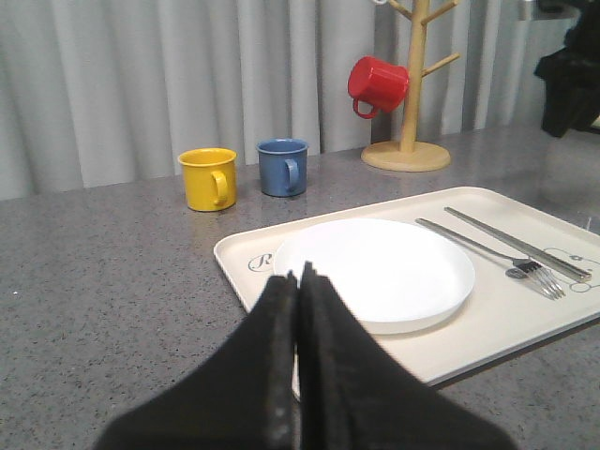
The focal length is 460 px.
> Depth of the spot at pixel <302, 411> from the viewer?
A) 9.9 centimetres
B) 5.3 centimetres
A
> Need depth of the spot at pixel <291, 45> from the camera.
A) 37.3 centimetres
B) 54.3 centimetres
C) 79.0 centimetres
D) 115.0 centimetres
C
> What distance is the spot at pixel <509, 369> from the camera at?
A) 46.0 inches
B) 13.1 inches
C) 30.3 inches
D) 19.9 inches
B
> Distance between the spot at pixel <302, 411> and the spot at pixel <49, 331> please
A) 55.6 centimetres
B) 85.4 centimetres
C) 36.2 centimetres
C
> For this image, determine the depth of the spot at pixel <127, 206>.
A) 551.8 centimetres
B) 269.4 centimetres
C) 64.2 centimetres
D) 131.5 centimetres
C
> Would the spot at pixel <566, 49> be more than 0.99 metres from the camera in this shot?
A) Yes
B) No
B
